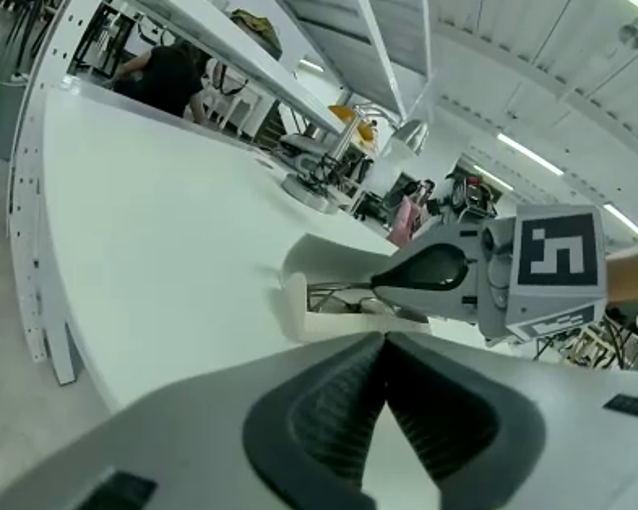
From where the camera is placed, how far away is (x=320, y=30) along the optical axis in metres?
0.969

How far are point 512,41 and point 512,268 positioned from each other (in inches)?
116.39

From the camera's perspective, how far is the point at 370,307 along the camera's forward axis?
0.237 meters

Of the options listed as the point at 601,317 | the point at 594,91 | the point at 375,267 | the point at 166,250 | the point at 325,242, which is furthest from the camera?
the point at 594,91

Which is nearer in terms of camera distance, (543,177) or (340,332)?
(340,332)

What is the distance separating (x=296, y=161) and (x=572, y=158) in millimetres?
4113

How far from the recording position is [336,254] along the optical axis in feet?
0.830

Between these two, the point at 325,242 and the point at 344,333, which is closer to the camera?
the point at 344,333

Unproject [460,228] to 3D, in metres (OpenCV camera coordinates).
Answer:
(0.129, -0.021, 0.199)

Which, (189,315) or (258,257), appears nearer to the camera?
(189,315)

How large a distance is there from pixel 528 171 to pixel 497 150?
0.682m

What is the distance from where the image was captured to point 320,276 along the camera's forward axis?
0.856 feet

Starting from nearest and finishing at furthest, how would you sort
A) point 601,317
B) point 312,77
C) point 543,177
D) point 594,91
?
point 601,317 → point 594,91 → point 543,177 → point 312,77

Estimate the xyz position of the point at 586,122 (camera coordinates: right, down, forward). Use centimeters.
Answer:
(304.6, -142.9, 146.4)

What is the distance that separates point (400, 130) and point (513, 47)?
2.768 metres

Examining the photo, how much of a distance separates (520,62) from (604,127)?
1173 mm

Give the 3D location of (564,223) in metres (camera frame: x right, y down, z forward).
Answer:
(0.158, -0.013, 0.109)

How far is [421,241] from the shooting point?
0.219 meters

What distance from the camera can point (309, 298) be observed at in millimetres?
210

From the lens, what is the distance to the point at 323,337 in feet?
0.642

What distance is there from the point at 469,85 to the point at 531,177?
6.546 ft

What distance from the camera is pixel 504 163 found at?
3.208 m

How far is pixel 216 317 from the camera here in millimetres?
171
